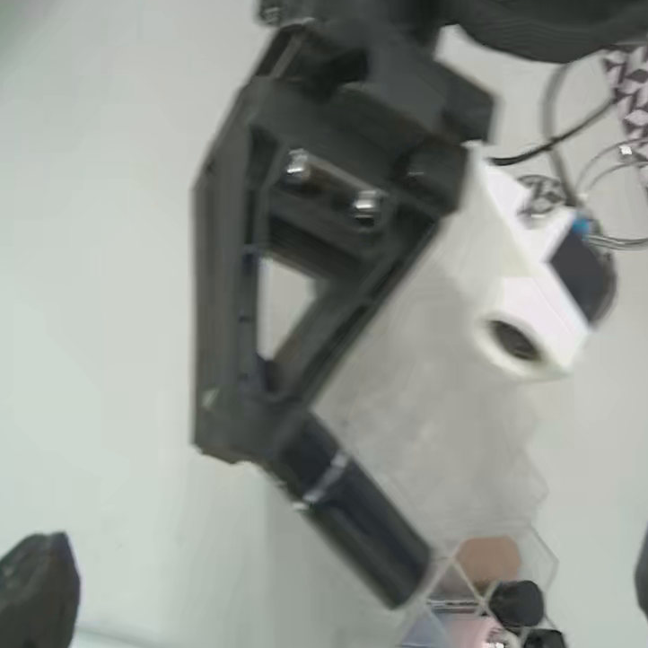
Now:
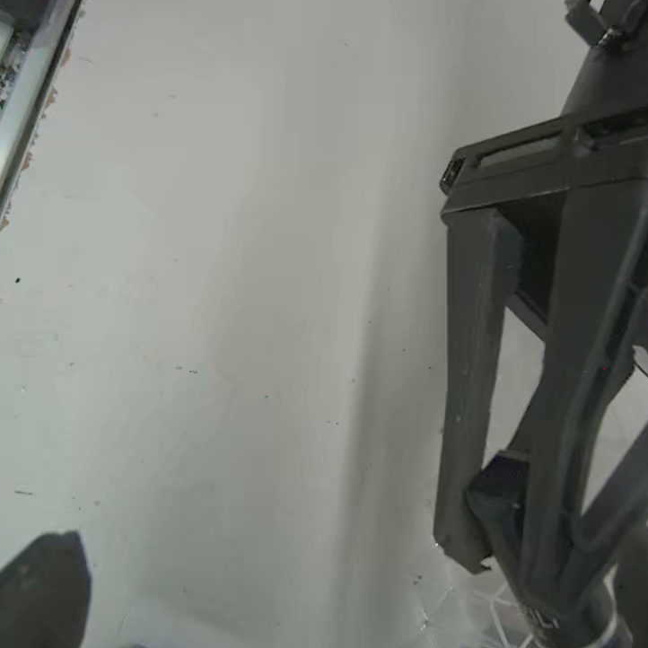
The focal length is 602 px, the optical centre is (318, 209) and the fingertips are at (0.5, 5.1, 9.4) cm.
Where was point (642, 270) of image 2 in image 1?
[257, 172]
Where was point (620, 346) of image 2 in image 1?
[255, 233]
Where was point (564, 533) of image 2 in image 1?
[245, 392]
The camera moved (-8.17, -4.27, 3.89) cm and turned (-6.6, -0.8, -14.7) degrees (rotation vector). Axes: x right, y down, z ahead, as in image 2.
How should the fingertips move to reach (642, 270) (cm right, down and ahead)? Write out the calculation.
Match in image 1: (257, 172)
Lens distortion: small
Corrected for the turn = (257, 172) rotated by (6.6, 0.8, 14.7) degrees = (285, 89)
Shift in x = 285 - 642 = -357 px
Pixels from centre = 285 - 318 = -33 px
Depth = (focal length × move right - pixels from centre × move ahead) / shift = (602 × (-8.17) - (-33) × 3.89) / (-357) = (-4918.34 - (-128.37)) / (-357) = -4789.97 / (-357) = 13.4 cm
Right of the camera ≈ 7.1 cm
Down from the camera ≈ 1.2 cm
From the fingertips = (right, down, depth) - fingertips = (7.1, 1.2, 13.4) - (0.5, 5.1, 9.4) = (6.6, -3.9, 4.0) cm
Between the fingers? no
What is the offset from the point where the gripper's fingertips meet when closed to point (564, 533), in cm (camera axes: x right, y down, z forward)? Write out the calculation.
Match in image 1: (245, 392)
Lens distortion: small
Corrected for the turn = (245, 392) rotated by (6.6, 0.8, 14.7) degrees = (221, 296)
Shift in x = 221 - 564 = -343 px
Pixels from centre = 221 - 318 = -97 px
Depth = (focal length × move right - pixels from centre × move ahead) / shift = (602 × (-8.17) - (-97) × 3.89) / (-343) = (-4918.34 - (-377.33)) / (-343) = -4541.01 / (-343) = 13.2 cm
Right of the camera ≈ 5.3 cm
Down from the camera ≈ 6.6 cm
From the fingertips = (right, down, depth) - fingertips = (5.3, 6.6, 13.2) - (0.5, 5.1, 9.4) = (4.8, 1.5, 3.8) cm
Between the fingers? no
